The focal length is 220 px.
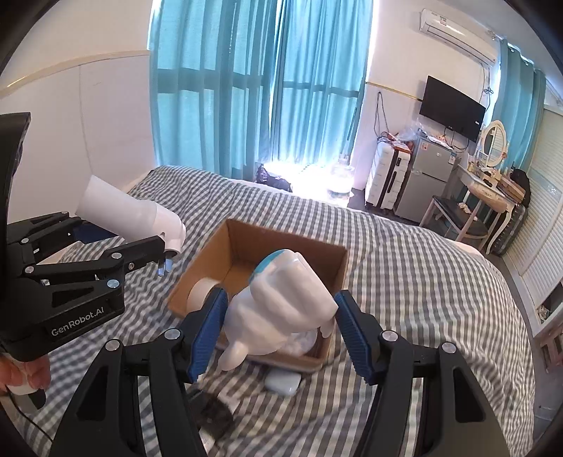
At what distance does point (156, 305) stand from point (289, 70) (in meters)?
2.37

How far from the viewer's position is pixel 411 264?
390 mm

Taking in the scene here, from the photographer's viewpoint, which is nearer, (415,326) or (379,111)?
(415,326)

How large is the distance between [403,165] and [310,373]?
184.1cm

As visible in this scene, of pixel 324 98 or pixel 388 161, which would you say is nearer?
pixel 388 161

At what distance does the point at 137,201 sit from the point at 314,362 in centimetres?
23.9

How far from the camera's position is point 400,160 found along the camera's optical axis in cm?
156.8

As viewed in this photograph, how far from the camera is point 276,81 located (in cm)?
184.0

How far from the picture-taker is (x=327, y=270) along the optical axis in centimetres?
38.4

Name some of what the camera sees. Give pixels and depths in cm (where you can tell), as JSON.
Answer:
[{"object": "tape roll", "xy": [202, 294]}, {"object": "pale blue case", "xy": [283, 381], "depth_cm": 26.7}, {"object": "box", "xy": [243, 239], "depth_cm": 39.7}, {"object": "white figurine", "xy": [282, 302], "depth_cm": 9.1}]

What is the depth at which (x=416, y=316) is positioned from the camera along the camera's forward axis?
12.04 inches

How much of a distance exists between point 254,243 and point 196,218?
0.740 feet

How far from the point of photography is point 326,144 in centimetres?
220.8

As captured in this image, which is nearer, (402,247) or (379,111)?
(402,247)

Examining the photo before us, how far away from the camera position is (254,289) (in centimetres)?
9.3

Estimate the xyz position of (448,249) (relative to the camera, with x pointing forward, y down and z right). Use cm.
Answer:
(40.0, 3.0, 39.4)

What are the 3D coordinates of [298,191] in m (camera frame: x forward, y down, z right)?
(2.015, -0.422, 0.160)

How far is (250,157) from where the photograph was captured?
1.90m
